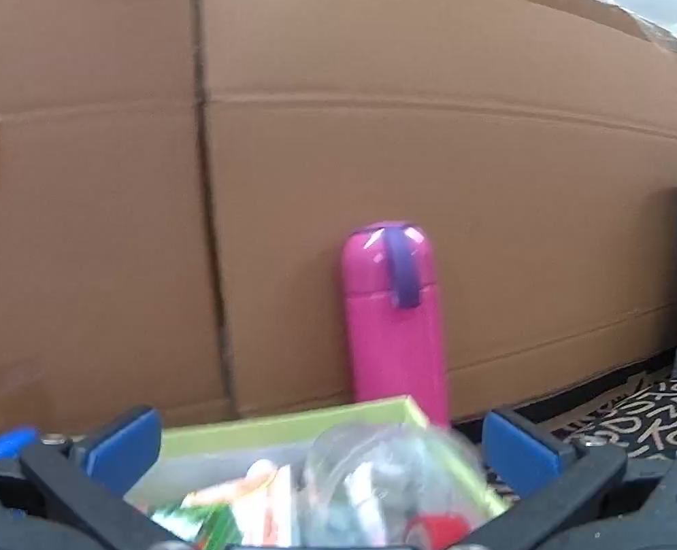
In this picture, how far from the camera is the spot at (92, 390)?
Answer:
305 mm
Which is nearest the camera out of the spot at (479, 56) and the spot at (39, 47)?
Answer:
the spot at (39, 47)
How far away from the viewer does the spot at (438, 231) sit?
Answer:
423 mm
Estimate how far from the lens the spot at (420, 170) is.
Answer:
414 mm
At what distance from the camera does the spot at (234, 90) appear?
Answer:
351 mm
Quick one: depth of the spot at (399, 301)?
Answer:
343 mm
